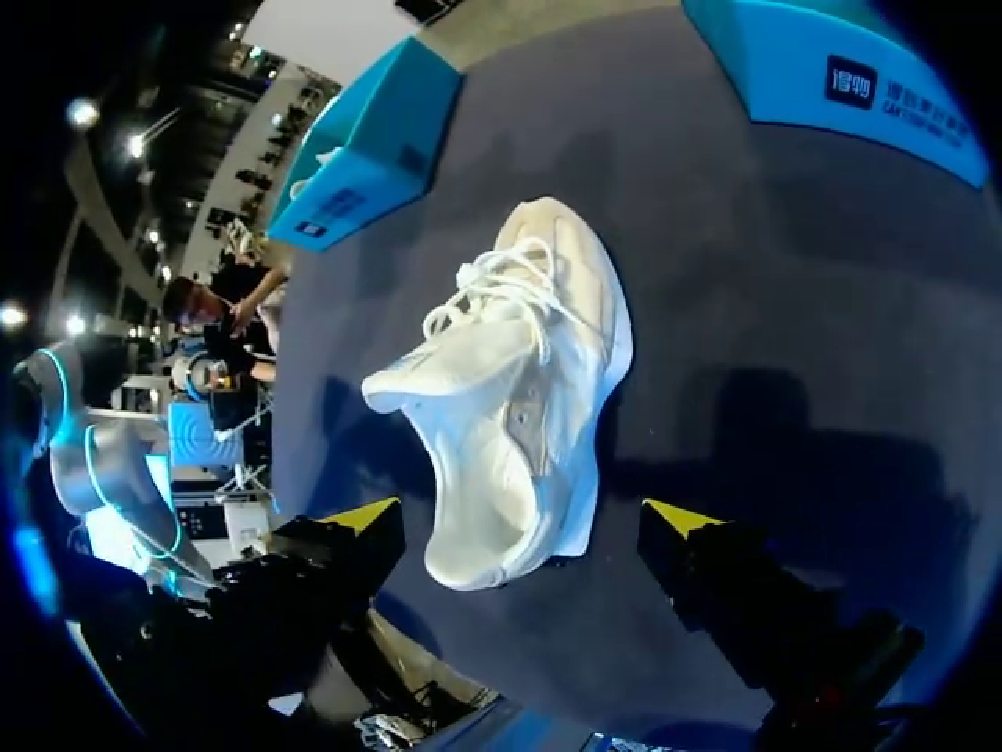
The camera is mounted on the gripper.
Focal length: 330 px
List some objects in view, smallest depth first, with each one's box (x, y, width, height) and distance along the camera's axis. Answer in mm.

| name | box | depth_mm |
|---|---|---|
| white sneaker | [362, 197, 271, 394] | 153 |
| blue box | [268, 39, 194, 212] | 299 |

